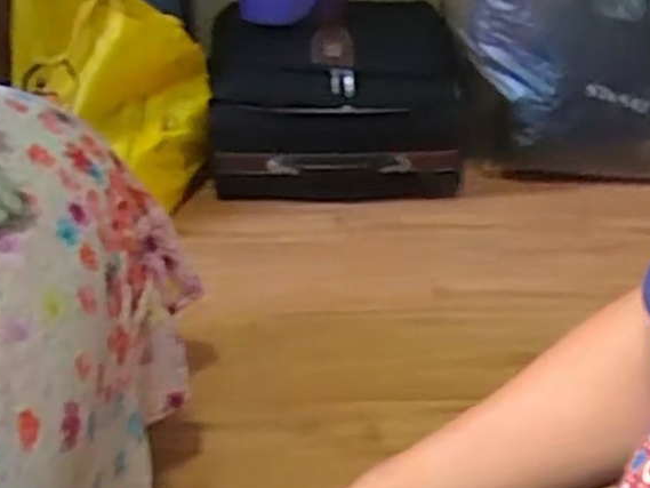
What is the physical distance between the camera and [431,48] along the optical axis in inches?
58.08

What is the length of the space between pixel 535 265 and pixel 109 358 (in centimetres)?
81.4

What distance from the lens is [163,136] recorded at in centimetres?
140.6

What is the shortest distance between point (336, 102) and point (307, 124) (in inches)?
2.42

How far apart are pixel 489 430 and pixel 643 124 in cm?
111.5

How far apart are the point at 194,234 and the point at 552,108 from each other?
0.651 m

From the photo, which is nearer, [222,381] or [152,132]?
[222,381]

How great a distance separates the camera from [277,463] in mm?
1083

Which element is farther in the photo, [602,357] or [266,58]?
[266,58]

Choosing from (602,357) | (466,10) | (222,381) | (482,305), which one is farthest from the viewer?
(466,10)

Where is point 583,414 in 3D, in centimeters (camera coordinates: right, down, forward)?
(14.3, 9.4, 47.3)

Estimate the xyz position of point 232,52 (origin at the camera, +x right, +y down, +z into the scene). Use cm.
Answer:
(-15.4, -32.2, 142.4)

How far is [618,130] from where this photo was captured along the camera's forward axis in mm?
1470

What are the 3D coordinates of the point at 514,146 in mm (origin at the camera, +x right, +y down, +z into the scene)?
(340, -174, 1514)

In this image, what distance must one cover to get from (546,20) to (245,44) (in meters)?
0.518

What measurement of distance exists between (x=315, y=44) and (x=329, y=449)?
0.710 meters

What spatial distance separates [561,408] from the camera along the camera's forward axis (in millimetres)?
477

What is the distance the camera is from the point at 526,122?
4.886 ft

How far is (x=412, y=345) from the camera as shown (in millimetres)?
1247

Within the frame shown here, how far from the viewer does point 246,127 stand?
56.55 inches

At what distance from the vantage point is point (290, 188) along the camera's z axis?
148.0 cm

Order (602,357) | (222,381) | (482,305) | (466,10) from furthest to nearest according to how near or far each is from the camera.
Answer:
1. (466,10)
2. (482,305)
3. (222,381)
4. (602,357)

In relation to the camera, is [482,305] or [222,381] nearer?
[222,381]
